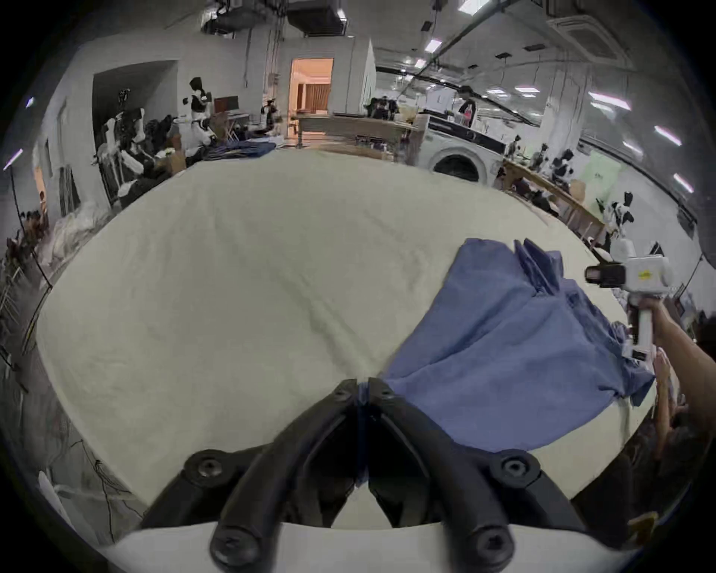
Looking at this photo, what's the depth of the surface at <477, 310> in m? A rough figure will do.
0.23
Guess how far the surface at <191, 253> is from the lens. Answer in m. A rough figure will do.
0.25
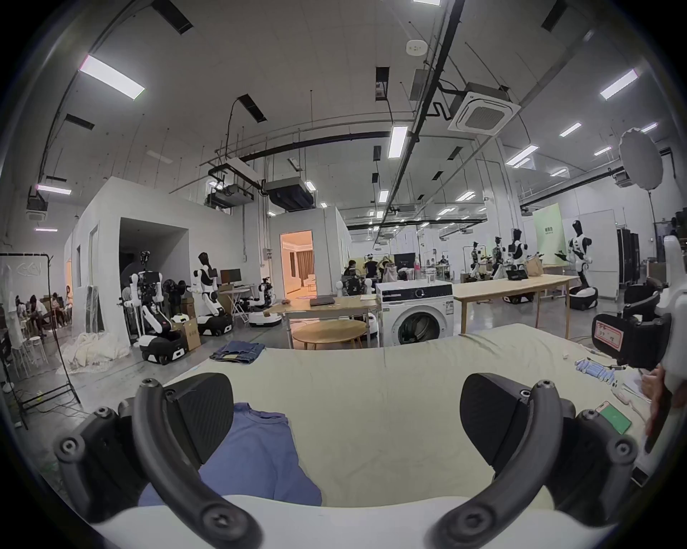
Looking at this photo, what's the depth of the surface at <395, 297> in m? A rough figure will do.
1.49
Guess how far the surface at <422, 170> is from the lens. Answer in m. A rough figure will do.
7.78
